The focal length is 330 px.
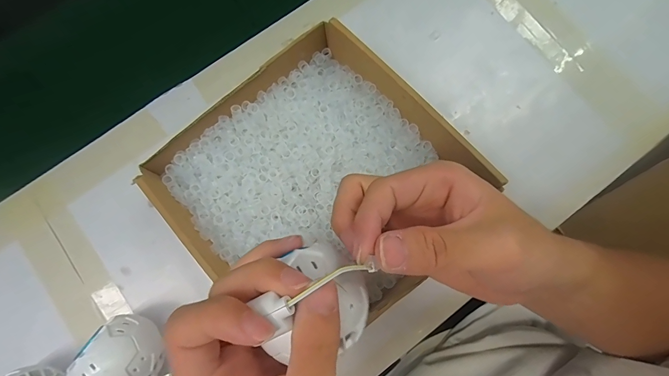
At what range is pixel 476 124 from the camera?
0.328 meters

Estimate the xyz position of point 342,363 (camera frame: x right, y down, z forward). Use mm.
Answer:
(10, 222, 417)

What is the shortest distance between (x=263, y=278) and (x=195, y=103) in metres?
0.253

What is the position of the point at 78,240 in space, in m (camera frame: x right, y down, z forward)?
(-0.241, 0.050, 0.312)

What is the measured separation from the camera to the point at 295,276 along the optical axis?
14.3 centimetres

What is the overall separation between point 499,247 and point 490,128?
0.690ft

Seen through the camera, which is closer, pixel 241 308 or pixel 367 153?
pixel 241 308

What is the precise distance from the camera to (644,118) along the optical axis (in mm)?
327

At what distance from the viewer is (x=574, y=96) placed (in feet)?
1.096

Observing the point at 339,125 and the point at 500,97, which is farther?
the point at 500,97

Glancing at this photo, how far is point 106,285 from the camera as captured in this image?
30.6cm

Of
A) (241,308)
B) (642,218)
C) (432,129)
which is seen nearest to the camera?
(241,308)

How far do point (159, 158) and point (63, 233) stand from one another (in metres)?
0.139

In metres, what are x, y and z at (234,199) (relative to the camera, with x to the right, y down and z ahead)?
(-0.083, 0.010, 0.275)

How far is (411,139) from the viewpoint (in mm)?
286

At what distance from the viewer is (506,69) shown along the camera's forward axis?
1.101ft

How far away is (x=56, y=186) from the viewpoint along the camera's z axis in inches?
12.51

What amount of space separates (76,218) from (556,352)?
0.482 metres

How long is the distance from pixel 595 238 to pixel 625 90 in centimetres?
17.8

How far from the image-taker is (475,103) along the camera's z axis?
0.333 m

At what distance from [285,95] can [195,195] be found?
0.377 feet

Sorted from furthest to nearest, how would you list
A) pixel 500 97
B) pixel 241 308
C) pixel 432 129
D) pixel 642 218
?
pixel 642 218
pixel 500 97
pixel 432 129
pixel 241 308

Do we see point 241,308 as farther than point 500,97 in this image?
No
